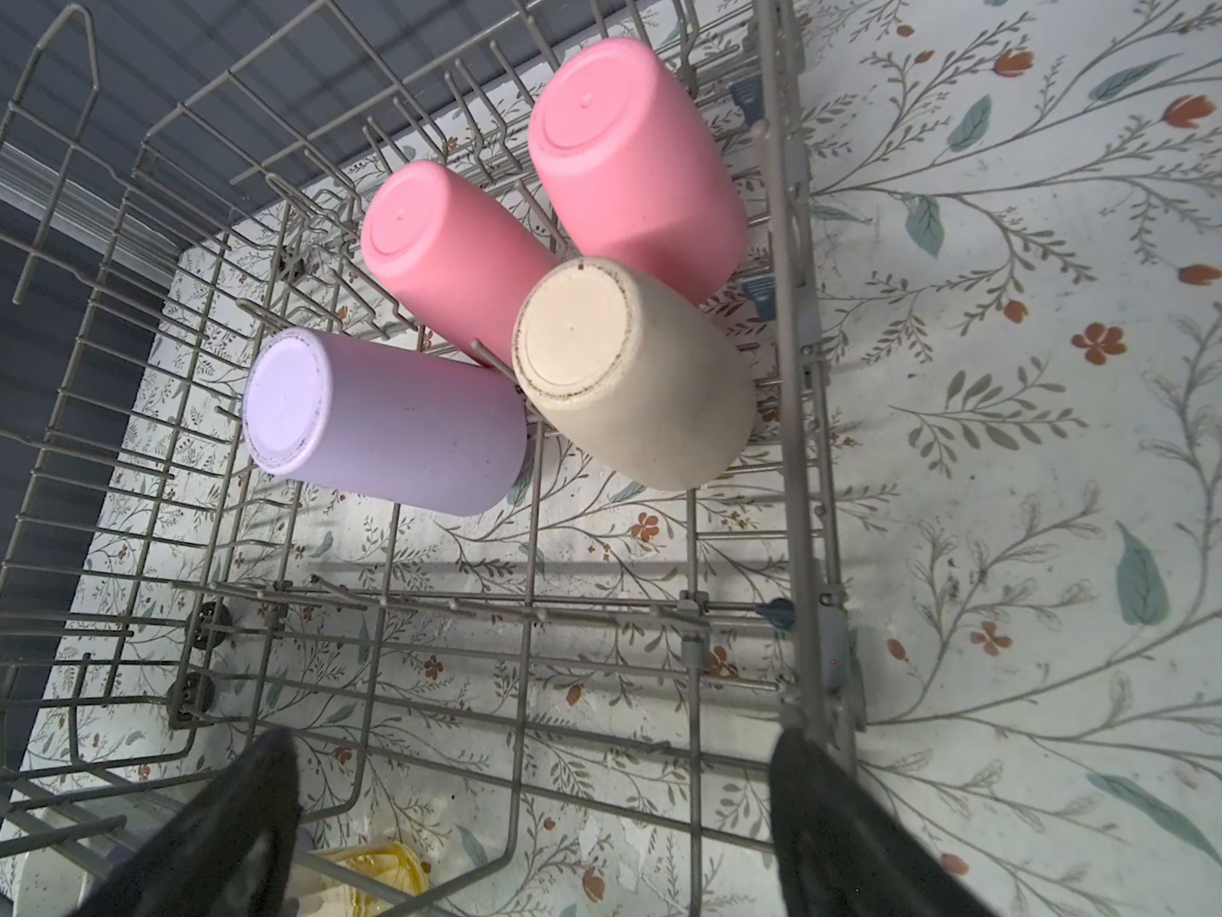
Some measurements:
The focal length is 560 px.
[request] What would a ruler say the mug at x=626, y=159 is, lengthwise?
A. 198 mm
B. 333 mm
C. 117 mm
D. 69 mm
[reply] C
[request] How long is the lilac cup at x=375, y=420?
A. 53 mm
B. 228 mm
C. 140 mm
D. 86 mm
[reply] C
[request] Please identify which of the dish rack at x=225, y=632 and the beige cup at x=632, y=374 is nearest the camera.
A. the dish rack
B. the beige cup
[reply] B
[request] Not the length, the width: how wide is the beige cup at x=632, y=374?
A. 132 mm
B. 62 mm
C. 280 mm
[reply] B
